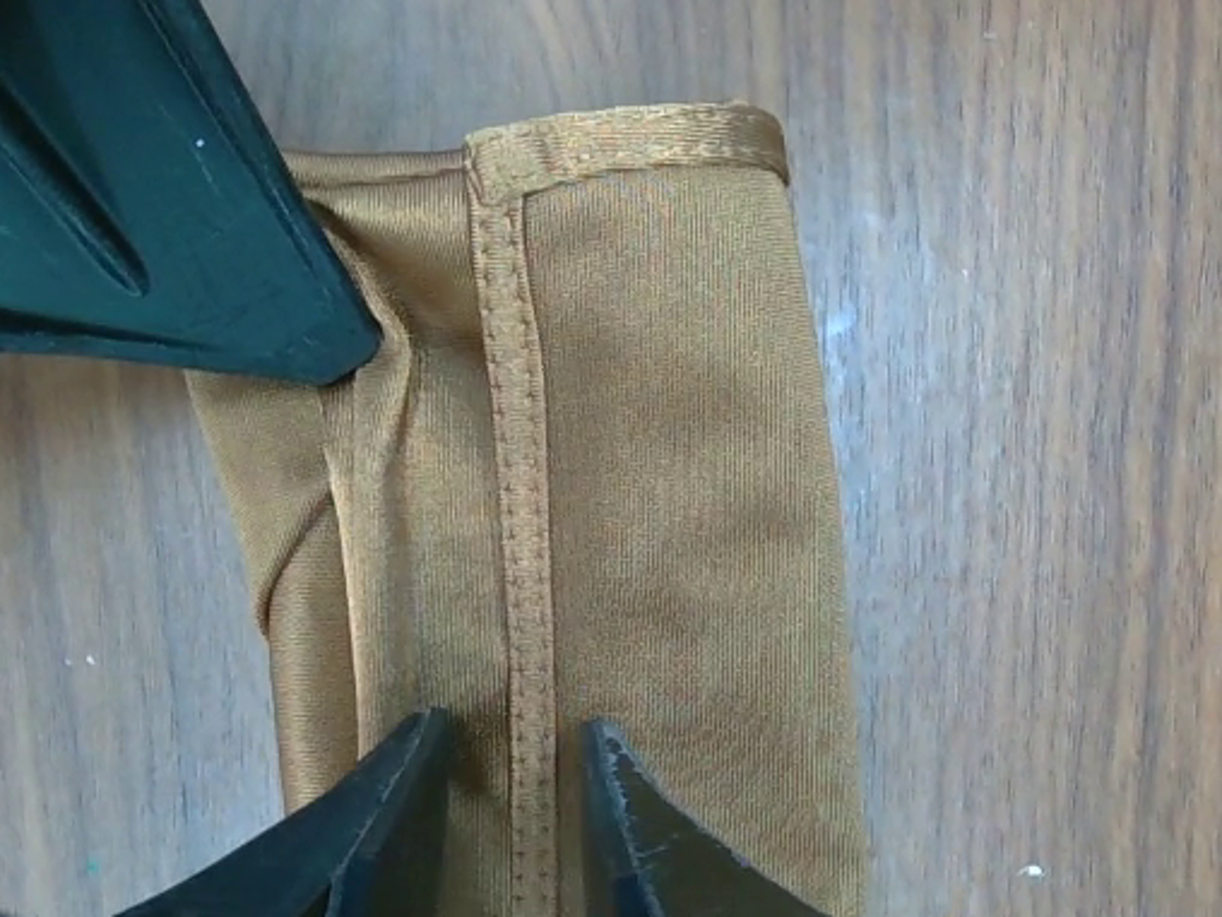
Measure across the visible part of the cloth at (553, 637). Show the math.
Actual size: about 9.4 cm
Edge pixels: (271, 681), (842, 593)
Size in pixels = sqrt((842 - 271)^2 + (681 - 593)^2) = 578 px
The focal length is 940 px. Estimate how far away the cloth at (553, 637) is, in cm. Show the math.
Distance from the camera = focal length * actual size / size in pixels = 940 * 9.4 / 578 = 15.3 cm
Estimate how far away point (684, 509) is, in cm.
14.4
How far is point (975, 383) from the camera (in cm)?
15.7
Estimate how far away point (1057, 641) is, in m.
0.161
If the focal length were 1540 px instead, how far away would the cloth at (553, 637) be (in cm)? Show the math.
Distance from the camera = focal length * actual size / size in pixels = 1540 * 9.4 / 578 = 25.0 cm
